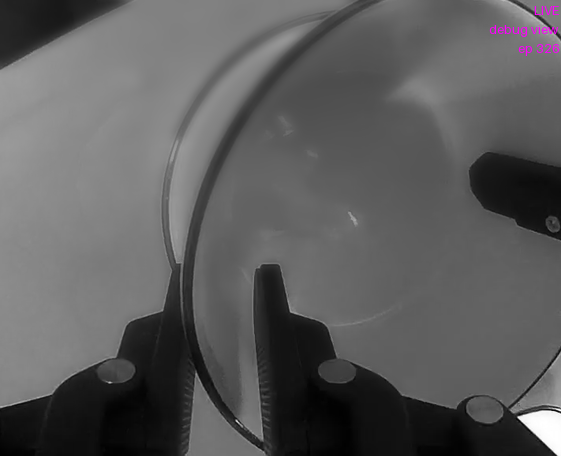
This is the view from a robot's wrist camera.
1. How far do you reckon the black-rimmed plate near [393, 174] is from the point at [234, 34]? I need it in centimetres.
8.3
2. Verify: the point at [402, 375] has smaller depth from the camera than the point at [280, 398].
no
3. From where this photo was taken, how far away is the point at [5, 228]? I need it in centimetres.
16.9
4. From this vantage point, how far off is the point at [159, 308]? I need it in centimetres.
19.1
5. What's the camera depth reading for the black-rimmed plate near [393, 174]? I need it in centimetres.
14.5
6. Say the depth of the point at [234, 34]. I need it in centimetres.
17.5
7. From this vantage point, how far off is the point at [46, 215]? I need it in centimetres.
17.2
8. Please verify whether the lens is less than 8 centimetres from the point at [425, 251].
no
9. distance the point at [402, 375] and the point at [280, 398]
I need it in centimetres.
7.6
